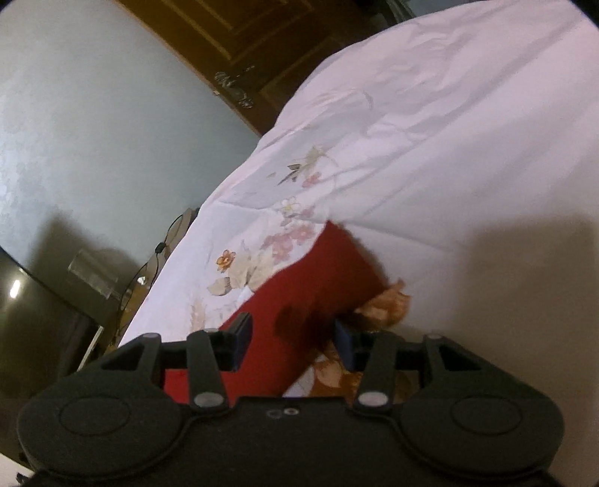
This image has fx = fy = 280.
the spot at pixel column 69, row 336 depth from viewpoint:
70.6 cm
the spot at pixel column 471, row 236 depth from viewpoint:
11.9 cm
the spot at pixel column 486, row 273 depth from viewpoint:
10.6 cm
the spot at pixel column 213, row 240 depth from viewpoint:
35.5 cm
the spot at pixel column 309, row 205 depth from viewpoint:
23.9 cm
the spot at pixel column 518, row 210 depth from viewpoint:
10.4 cm
camera range to the spot at pixel column 495, row 305:
9.6 cm
